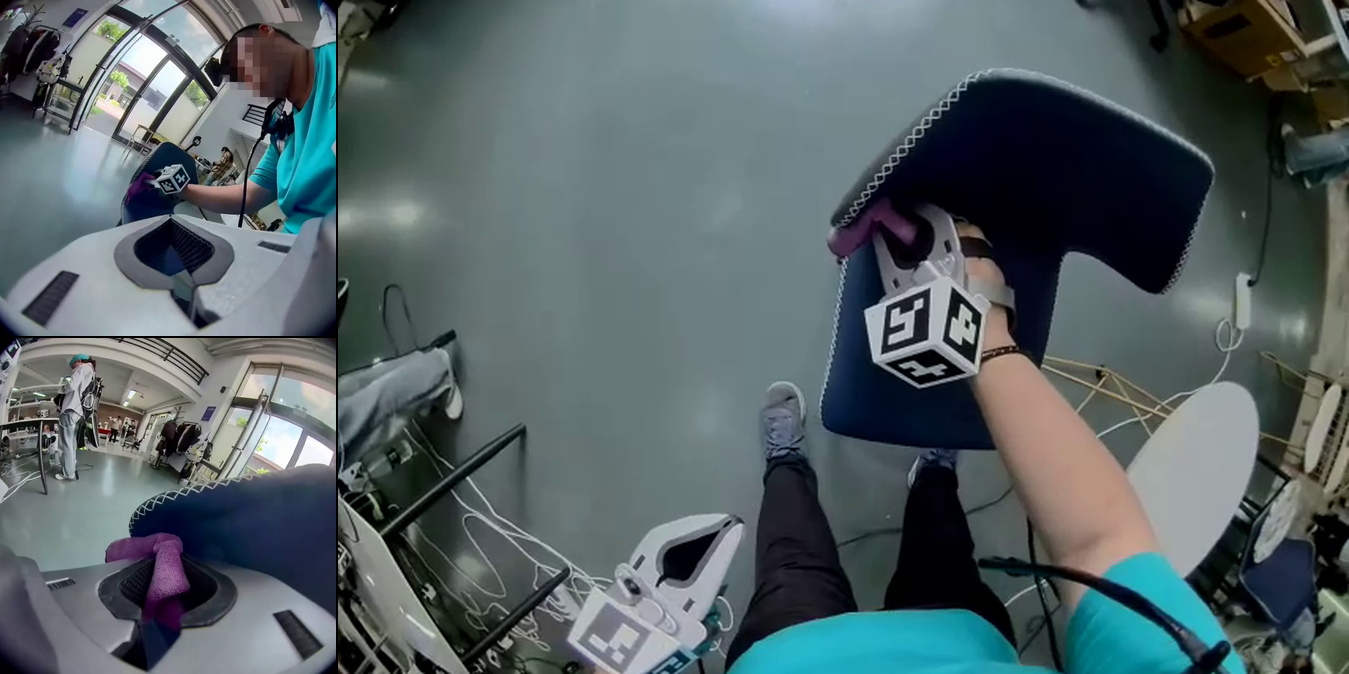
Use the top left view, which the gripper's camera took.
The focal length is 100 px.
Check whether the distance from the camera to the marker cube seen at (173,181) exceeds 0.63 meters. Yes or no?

No.

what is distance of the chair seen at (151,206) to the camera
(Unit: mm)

589 millimeters or so.

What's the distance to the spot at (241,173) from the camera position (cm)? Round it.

The depth is 567 centimeters.

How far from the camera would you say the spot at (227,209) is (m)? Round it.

Its depth is about 0.32 meters.

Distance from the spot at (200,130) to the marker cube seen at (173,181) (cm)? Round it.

Looks like 278 centimeters.

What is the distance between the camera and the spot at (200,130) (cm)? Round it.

I'd say 267 centimeters.

